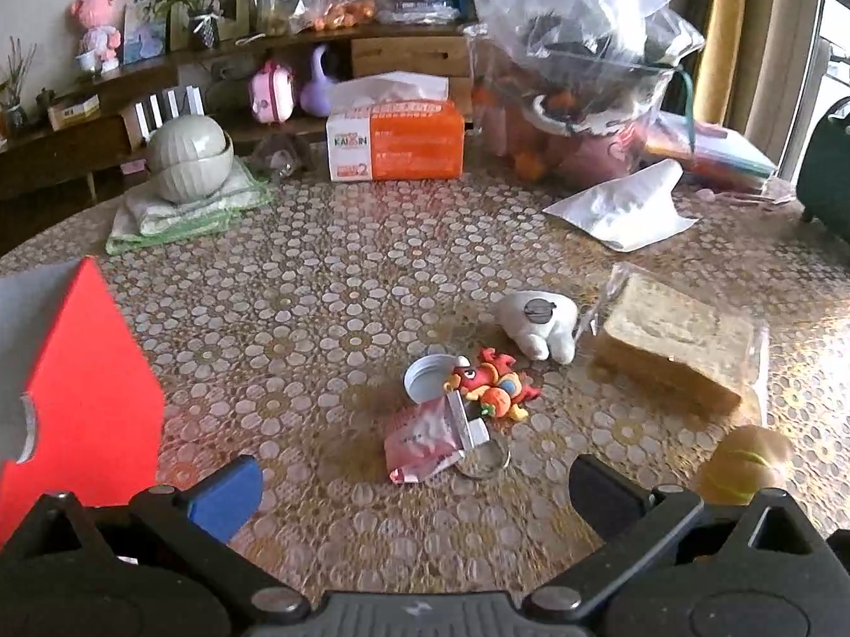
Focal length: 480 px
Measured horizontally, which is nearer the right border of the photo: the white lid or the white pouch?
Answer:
The white pouch
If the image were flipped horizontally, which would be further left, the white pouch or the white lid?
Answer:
The white pouch
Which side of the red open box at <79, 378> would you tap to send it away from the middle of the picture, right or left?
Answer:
Right
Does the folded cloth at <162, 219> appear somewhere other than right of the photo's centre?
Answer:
Yes
